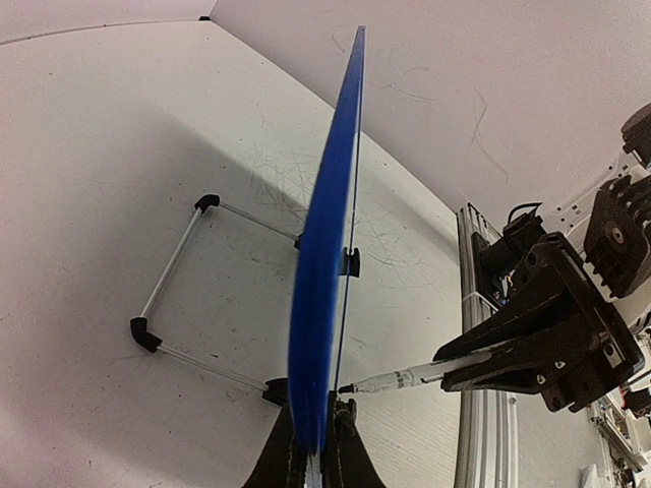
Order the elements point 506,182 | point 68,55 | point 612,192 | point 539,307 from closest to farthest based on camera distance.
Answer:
1. point 612,192
2. point 539,307
3. point 68,55
4. point 506,182

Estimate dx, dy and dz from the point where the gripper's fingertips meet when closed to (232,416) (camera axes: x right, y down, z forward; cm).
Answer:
(-5.6, 6.6, 11.0)

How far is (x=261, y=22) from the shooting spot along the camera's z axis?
0.666m

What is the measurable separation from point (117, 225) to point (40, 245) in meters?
0.066

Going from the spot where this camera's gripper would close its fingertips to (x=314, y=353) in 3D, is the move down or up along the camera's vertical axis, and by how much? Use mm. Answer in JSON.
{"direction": "up", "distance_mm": 35}

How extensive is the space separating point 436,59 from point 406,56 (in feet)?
0.203

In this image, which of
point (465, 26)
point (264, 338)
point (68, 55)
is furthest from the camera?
point (465, 26)

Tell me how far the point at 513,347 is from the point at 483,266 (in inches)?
18.14

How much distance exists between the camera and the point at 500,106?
1.963ft

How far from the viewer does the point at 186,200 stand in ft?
0.989

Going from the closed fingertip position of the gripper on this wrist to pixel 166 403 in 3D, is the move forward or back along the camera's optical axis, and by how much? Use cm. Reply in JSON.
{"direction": "forward", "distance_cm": 9.1}

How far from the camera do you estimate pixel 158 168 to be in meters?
0.304

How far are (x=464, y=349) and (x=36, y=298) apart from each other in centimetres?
25.4

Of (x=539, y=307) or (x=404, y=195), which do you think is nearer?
(x=539, y=307)

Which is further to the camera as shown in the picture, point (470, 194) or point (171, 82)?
point (470, 194)

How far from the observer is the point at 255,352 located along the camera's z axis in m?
0.247

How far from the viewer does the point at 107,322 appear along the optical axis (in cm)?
19.3

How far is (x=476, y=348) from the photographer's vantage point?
0.154 meters

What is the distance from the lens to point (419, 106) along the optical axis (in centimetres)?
65.7

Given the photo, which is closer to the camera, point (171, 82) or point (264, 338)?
point (264, 338)

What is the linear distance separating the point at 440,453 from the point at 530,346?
0.207 meters

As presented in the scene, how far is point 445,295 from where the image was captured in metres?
0.462

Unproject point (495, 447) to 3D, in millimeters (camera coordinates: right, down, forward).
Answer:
(202, 237, 305)

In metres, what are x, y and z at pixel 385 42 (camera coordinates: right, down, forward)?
(0.138, -0.394, 0.615)

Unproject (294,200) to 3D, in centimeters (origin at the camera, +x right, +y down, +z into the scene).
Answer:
(-2.6, -4.2, 39.7)

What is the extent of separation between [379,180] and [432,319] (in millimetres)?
263

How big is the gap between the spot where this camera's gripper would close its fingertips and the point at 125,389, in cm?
14.7
